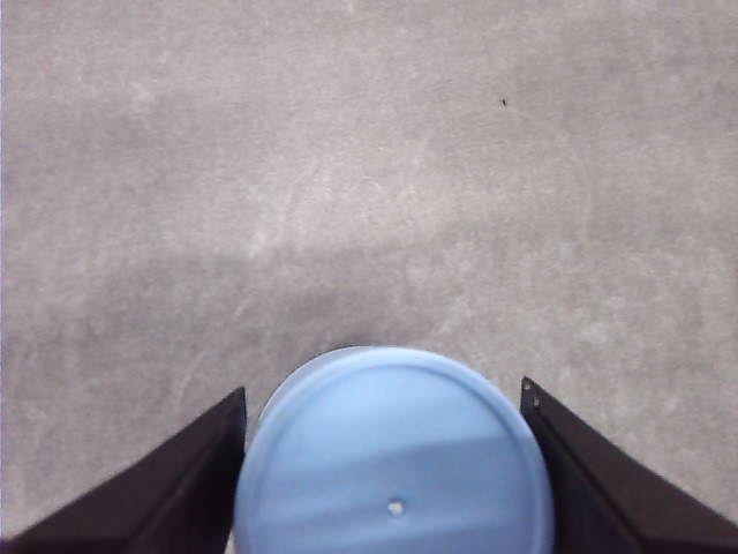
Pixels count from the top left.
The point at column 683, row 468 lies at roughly 21.0 centimeters from the camera.
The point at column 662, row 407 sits 21.6 centimeters from the camera.
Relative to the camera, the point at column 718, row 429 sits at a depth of 21.6 centimeters.
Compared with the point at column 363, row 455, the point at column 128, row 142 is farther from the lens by 12.9 centimeters.
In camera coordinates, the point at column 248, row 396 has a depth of 19.9 centimeters.
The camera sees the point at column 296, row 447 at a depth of 9.1 centimeters.
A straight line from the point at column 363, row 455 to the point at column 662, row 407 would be 17.2 centimeters long.
